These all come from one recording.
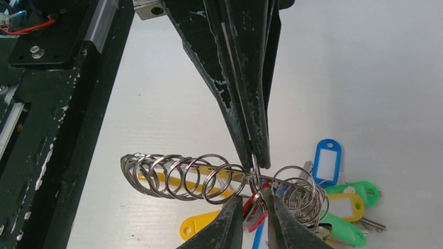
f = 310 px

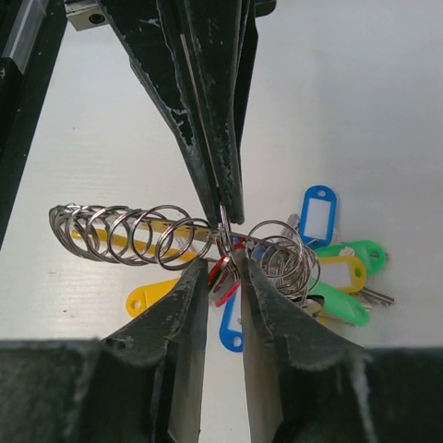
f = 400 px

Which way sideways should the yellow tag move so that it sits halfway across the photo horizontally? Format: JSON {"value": "left"}
